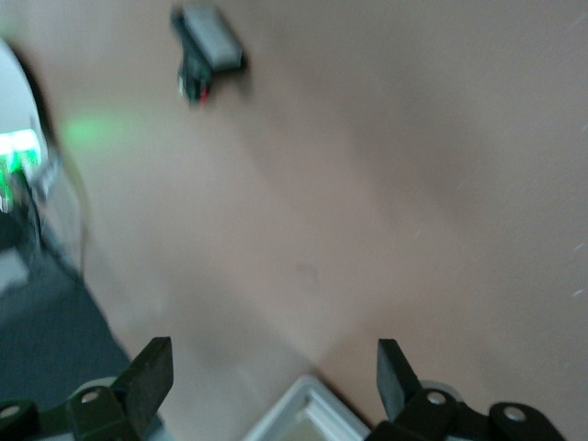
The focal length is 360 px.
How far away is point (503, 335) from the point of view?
214 mm

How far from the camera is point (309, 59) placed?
0.22 meters

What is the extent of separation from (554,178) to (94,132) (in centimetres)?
44.0

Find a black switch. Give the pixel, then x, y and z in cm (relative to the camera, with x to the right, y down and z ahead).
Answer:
(209, 47), at (-5.8, -11.7, 23.3)

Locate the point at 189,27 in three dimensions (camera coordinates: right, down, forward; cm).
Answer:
(-7.1, -13.0, 23.3)

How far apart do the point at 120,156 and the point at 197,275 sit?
0.515 feet

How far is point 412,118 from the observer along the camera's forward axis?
19.8cm

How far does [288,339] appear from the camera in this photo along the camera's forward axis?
13.34 inches

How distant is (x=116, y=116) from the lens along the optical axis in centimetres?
37.0

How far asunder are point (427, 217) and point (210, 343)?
319 millimetres

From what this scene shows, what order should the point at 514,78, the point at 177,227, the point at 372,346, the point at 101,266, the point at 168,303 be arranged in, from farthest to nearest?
the point at 101,266
the point at 168,303
the point at 177,227
the point at 372,346
the point at 514,78

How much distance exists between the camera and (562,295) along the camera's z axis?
0.19m

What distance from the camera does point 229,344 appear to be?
0.41 meters

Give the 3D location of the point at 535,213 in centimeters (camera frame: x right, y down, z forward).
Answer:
(12.1, -0.6, 18.0)

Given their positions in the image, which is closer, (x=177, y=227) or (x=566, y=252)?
(x=566, y=252)

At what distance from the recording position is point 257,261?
32.2 cm

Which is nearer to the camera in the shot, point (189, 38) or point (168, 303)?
point (189, 38)

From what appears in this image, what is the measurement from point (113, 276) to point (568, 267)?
54.4cm
